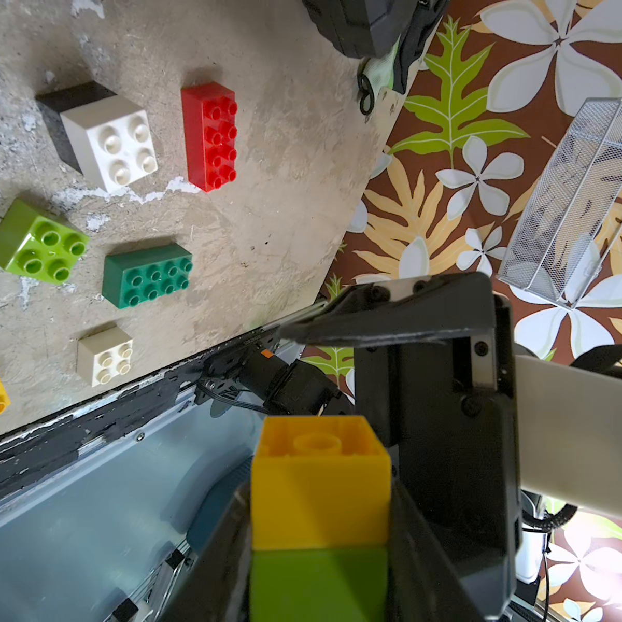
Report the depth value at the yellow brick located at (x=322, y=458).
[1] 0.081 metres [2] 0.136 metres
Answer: [1] 0.081 metres
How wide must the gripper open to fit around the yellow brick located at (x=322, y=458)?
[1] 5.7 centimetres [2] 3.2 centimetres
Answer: [2] 3.2 centimetres
